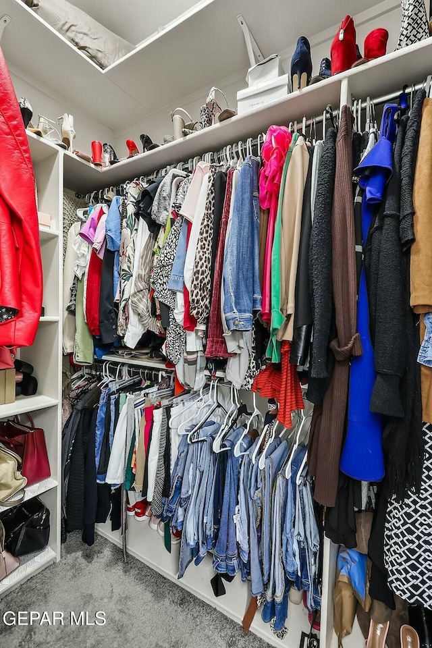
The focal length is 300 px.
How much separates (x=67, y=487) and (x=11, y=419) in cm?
51

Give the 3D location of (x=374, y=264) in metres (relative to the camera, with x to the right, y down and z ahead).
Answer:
(0.46, -0.17, 0.86)

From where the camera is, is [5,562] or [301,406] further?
[5,562]

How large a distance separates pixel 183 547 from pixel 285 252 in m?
1.30

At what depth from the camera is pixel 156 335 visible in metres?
1.56

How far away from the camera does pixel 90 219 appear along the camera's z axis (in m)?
1.60

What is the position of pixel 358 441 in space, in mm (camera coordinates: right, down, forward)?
(403, 330, 841)

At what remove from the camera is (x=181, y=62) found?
1.62 meters

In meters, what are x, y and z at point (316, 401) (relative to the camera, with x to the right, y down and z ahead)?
(0.31, 0.24, 0.93)

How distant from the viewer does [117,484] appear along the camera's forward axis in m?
1.51

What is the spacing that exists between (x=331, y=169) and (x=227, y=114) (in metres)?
0.62

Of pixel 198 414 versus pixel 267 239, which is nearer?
pixel 267 239

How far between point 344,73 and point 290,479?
1.43 m

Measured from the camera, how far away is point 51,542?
1.58 m

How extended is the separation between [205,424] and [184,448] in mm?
134

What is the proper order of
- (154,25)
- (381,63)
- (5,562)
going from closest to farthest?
(381,63)
(5,562)
(154,25)

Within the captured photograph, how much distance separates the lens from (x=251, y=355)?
1132 mm

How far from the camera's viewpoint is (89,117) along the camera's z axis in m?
2.14

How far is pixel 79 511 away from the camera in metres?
1.60

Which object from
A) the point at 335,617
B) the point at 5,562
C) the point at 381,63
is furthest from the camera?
the point at 5,562

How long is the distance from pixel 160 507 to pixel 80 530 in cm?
93

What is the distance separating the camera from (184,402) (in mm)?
1452

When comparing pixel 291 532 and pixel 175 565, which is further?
pixel 175 565
